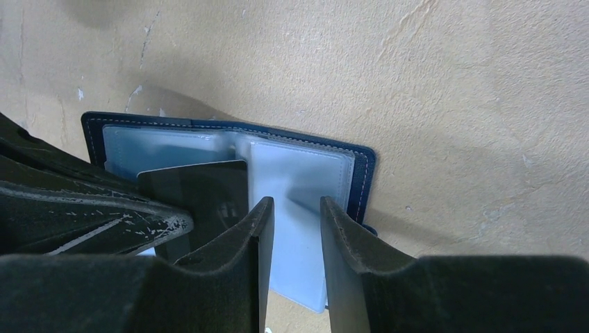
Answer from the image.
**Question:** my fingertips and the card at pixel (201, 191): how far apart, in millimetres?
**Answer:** 52

